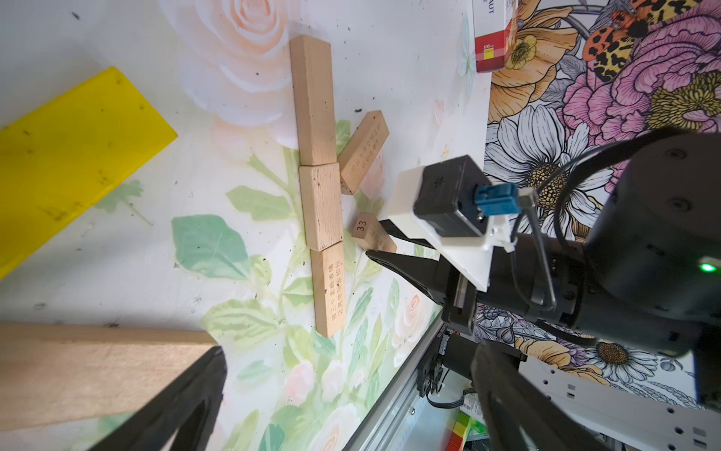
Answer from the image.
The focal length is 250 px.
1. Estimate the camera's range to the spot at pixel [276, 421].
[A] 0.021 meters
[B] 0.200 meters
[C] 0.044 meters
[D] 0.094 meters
[B] 0.200 meters
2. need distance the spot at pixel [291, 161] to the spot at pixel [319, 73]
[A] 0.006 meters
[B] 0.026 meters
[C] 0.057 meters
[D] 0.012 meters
[C] 0.057 meters
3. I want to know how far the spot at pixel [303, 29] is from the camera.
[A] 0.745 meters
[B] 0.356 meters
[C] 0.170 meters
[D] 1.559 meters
[C] 0.170 meters
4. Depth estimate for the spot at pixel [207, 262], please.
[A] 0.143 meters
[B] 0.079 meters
[A] 0.143 meters
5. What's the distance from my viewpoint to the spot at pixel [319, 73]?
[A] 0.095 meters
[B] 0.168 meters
[B] 0.168 meters
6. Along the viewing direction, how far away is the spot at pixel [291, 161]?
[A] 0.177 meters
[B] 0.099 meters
[A] 0.177 meters
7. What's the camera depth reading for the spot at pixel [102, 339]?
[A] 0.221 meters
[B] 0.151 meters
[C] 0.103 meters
[C] 0.103 meters
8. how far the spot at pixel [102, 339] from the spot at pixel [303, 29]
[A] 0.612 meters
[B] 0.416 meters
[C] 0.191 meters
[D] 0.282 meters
[C] 0.191 meters
